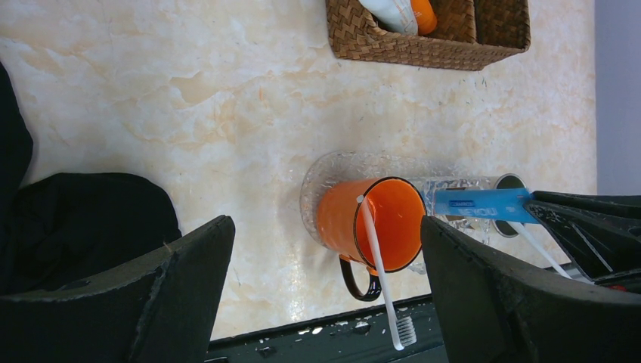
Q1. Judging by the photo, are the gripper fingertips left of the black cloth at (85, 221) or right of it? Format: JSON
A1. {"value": "right"}

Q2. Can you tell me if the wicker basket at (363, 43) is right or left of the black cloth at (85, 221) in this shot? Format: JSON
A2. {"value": "right"}

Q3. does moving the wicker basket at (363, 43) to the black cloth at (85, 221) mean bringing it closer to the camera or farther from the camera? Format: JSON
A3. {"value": "closer"}

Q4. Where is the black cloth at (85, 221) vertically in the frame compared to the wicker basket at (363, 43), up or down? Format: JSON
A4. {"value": "down"}

